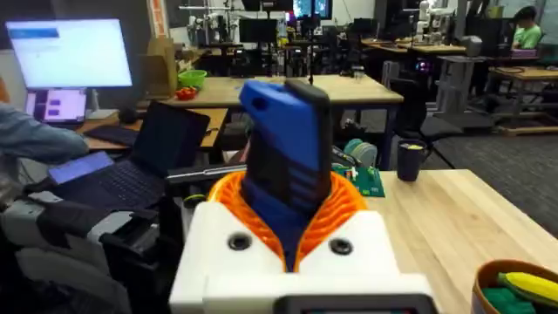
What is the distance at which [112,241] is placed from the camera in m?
0.31

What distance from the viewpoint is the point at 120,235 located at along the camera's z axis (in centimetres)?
32.1

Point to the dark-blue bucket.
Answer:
(514, 272)

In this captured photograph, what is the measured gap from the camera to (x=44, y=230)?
361 millimetres

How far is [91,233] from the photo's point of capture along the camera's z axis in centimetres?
32.8

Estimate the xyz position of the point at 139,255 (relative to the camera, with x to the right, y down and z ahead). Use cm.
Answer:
(-13.6, 9.8, 30.3)

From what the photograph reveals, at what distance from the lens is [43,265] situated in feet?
1.35

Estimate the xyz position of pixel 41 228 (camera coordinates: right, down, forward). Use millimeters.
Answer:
(-275, 86, 362)

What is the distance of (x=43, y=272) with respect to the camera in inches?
16.42

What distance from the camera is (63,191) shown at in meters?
0.83

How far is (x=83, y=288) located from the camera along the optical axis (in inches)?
15.26

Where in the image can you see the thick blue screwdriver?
(283, 139)
